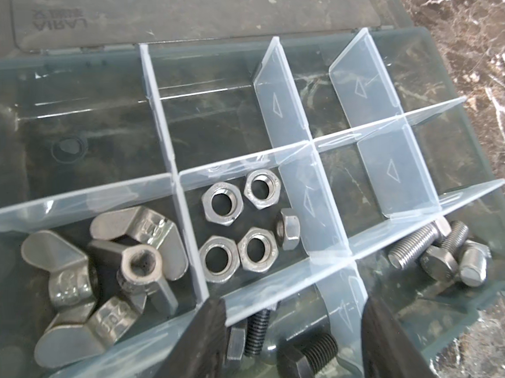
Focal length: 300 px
For moving the grey organizer box at column 83, row 132 to the silver nut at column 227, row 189, state the direction in the image: up or down. -> down
Which direction should the gripper move sideways to line up with the grey organizer box at column 83, row 132? -> left
In the camera image, which side of the silver nut is the gripper on: left or right? -> right
In the direction the gripper is pointing, would moving 40 mm take the fingertips beyond the silver nut? Answer yes or no. -> No
